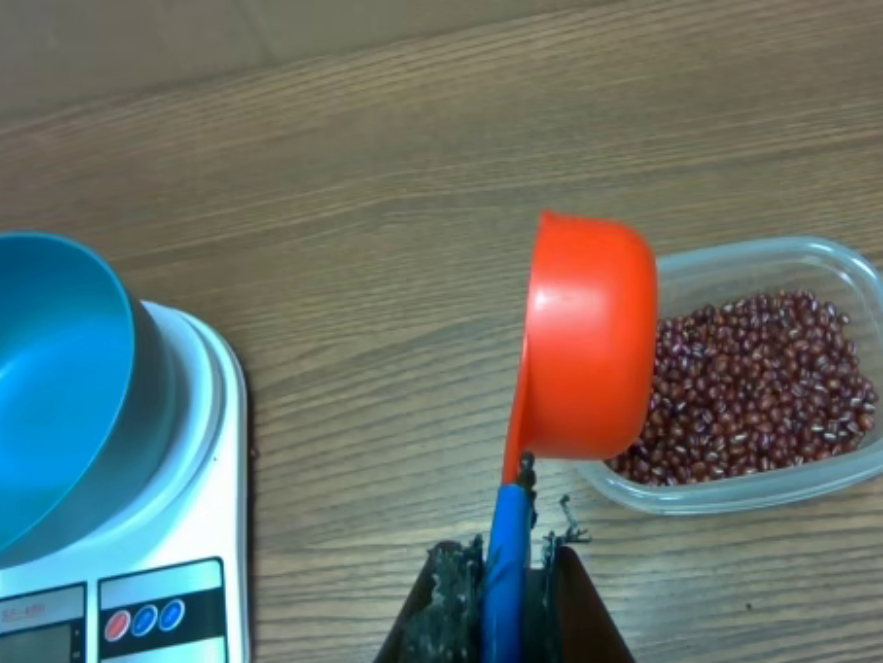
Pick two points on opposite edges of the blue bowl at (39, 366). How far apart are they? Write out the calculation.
Actual size ≈ 15.5 cm
Opposite edges: (42, 234), (42, 555)
Size in pixels = 555 - 234 = 321 px
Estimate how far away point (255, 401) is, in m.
0.379
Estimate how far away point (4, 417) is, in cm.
34.8
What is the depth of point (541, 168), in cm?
42.7
